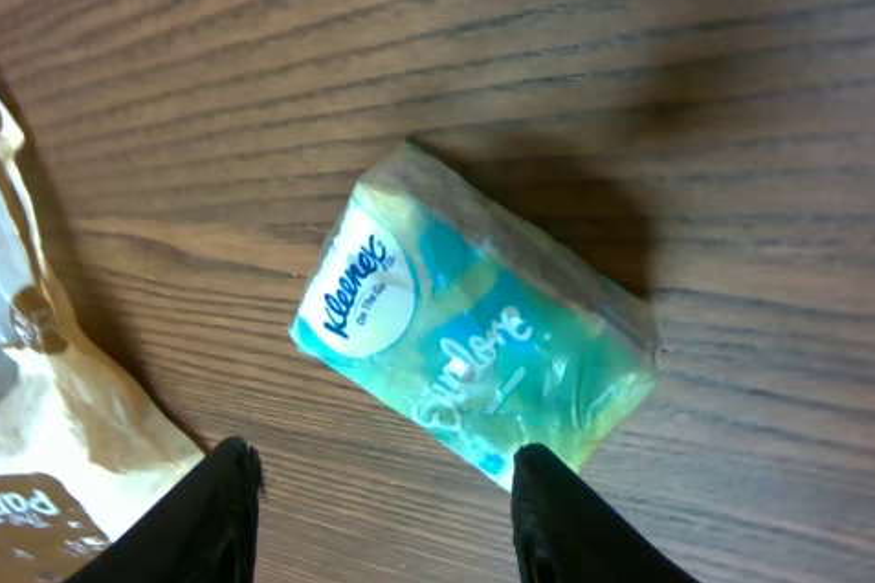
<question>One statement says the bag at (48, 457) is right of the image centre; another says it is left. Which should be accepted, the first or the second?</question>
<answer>The second</answer>
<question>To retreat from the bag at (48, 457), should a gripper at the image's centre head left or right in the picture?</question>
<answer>Right</answer>
